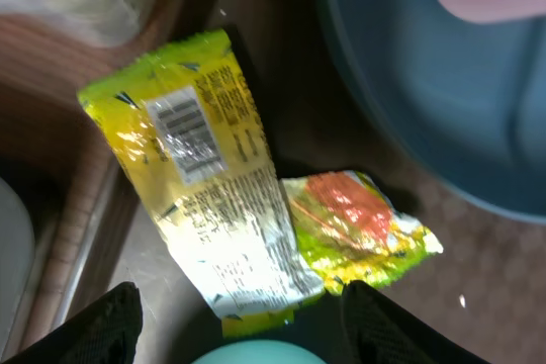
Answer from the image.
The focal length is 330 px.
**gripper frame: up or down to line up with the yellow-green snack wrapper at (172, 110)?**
It's up.

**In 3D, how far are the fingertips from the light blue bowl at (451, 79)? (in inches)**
It's 5.3 in.

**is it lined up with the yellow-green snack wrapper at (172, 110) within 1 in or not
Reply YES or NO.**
NO

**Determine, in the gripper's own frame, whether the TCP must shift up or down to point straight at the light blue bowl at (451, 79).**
The gripper should go up.

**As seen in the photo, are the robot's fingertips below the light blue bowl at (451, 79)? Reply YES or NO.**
YES.

